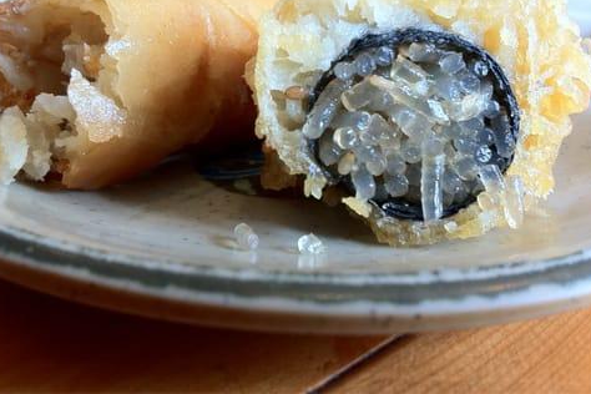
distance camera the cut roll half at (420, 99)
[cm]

16.8 centimetres

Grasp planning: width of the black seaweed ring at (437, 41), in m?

0.027 metres

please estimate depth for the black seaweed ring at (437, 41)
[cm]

17.0 centimetres

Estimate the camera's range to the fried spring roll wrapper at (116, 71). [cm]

17.9 centimetres

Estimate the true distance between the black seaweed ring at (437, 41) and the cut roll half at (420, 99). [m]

0.009 metres

